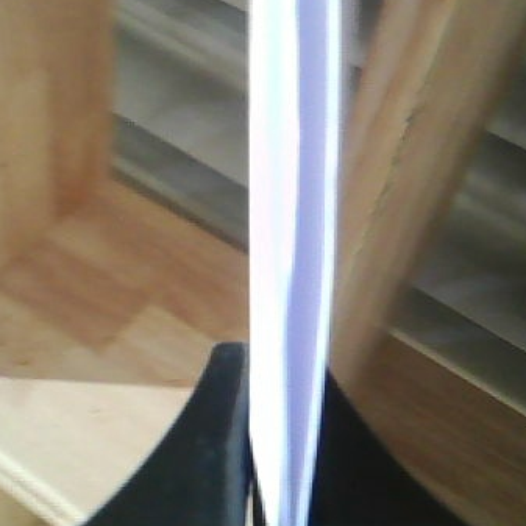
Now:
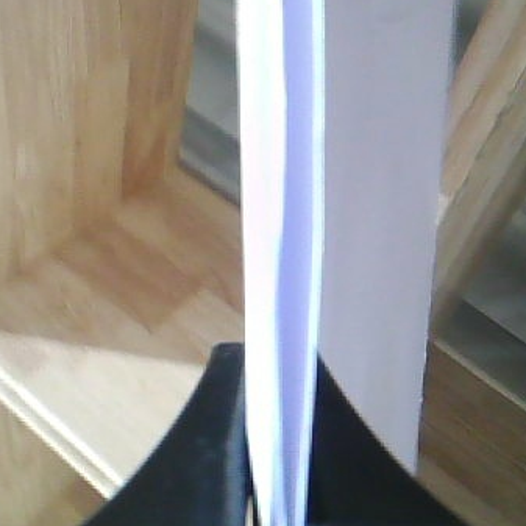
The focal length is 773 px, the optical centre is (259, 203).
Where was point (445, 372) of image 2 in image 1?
[403, 361]
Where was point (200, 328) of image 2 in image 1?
[151, 345]
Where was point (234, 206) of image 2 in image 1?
[180, 215]
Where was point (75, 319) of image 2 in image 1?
[17, 349]
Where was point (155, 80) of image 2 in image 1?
[78, 93]
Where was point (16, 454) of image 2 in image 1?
out of view
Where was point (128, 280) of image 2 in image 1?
[70, 302]
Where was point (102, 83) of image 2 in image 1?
[19, 101]
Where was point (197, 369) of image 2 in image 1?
[149, 388]
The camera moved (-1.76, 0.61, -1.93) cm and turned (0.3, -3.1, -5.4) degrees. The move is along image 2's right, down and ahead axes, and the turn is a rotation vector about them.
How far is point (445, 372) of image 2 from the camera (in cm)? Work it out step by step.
In image 1: (403, 361)
Lens distortion: small
Without the rotation = (403, 361) rotated by (-0.3, 3.1, 5.4) degrees = (431, 382)
Shift in x = 431 − 445 = -14 px
Pixels from centre = 431 − 259 = 172 px
Depth = (focal length × move right − pixels from centre × move ahead) ÷ shift = (773 × (-1.76) − 172 × (-1.93)) ÷ (-14) = (-1360.48 − (-331.96)) ÷ (-14) = -1028.52 ÷ (-14) = 73.5 cm
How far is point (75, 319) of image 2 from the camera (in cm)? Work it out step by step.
In image 1: (17, 349)
Lens distortion: small
Without the rotation = (17, 349) rotated by (-0.3, 3.1, 5.4) degrees = (49, 330)
Shift in x = 49 − 75 = -26 px
Pixels from centre = 49 − 259 = -210 px
Depth = (focal length × move right − pixels from centre × move ahead) ÷ shift = (773 × (-1.76) − (-210) × (-1.93)) ÷ (-26) = (-1360.48 − 405.3) ÷ (-26) = -1765.78 ÷ (-26) = 67.9 cm
